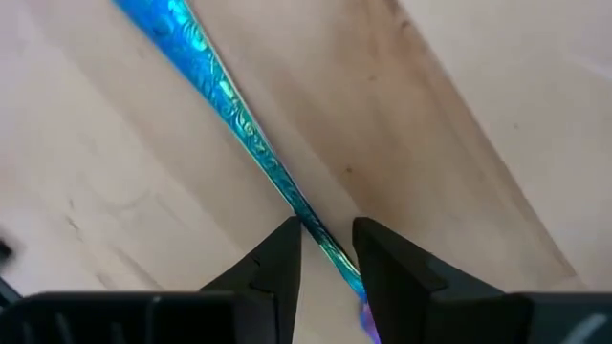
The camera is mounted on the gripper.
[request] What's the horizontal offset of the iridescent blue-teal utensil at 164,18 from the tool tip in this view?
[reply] 1.9 in to the left
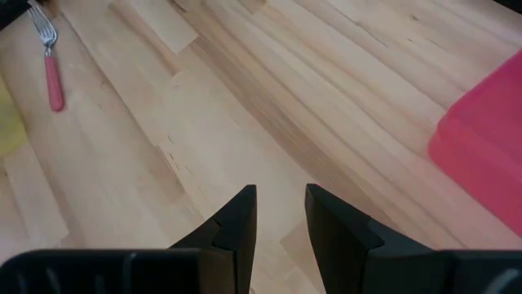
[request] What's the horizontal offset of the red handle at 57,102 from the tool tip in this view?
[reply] 11.7 in to the left
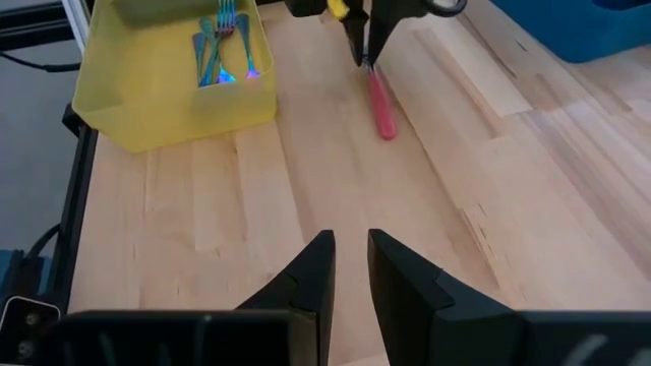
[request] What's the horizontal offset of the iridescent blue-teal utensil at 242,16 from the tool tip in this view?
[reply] 4.9 in to the left
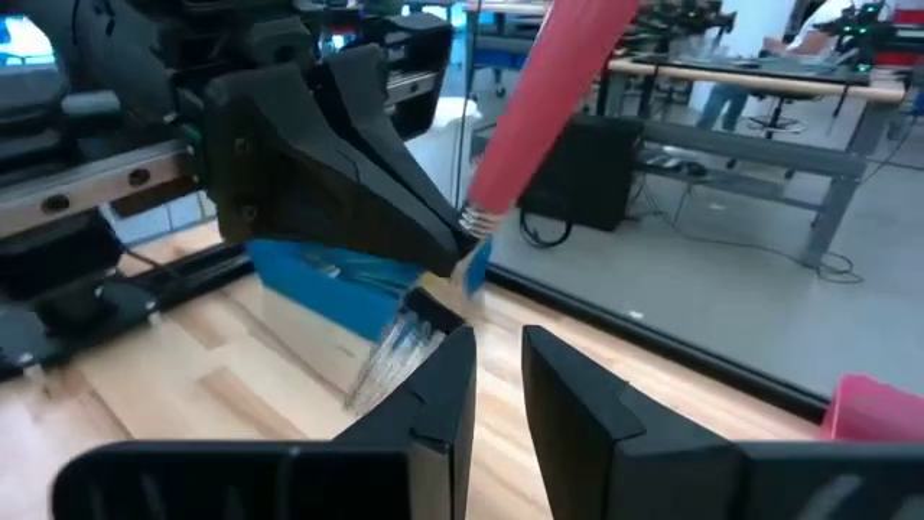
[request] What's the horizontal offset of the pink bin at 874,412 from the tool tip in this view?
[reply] 12.7 in to the right
